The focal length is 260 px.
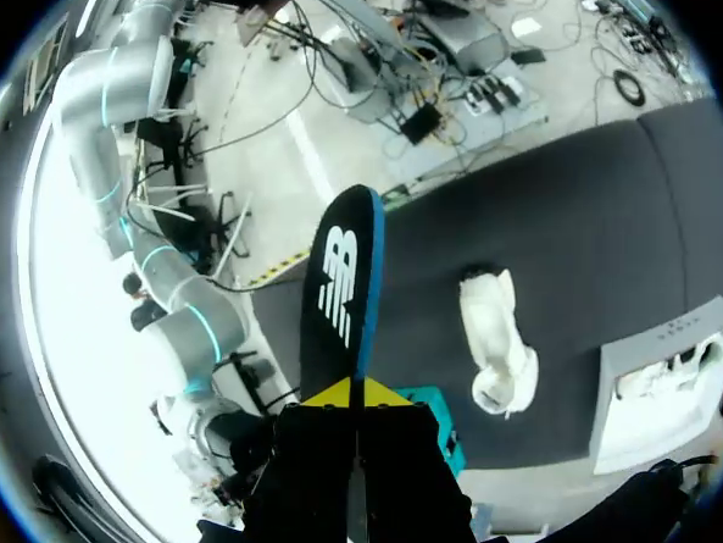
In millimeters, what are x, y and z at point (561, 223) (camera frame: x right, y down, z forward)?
(323, -81, 320)

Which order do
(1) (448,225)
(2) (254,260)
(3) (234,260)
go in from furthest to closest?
(3) (234,260)
(2) (254,260)
(1) (448,225)

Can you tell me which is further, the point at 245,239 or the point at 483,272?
the point at 245,239

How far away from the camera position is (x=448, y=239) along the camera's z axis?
0.442 meters

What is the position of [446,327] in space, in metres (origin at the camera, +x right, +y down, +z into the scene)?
(0.169, 0.110, 0.481)

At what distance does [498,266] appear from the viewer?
400 mm

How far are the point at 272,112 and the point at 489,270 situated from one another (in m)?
1.978

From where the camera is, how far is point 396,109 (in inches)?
39.53

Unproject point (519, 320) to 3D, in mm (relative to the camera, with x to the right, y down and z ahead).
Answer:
(284, 85, 394)

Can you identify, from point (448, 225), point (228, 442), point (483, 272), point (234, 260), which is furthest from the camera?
point (234, 260)

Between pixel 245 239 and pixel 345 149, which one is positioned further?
pixel 245 239

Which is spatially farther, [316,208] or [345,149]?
[316,208]

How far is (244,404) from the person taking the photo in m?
2.612

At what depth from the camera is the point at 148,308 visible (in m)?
1.955

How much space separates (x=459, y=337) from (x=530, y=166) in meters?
0.344

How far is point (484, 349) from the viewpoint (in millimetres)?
349

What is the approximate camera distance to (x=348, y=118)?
131.6 centimetres

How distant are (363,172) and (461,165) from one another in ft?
1.807

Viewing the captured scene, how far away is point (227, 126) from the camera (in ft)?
6.638

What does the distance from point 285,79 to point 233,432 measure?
2138mm

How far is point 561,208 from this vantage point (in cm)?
31.4

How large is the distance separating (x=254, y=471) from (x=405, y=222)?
45.6 centimetres

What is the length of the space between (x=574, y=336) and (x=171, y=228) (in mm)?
2166
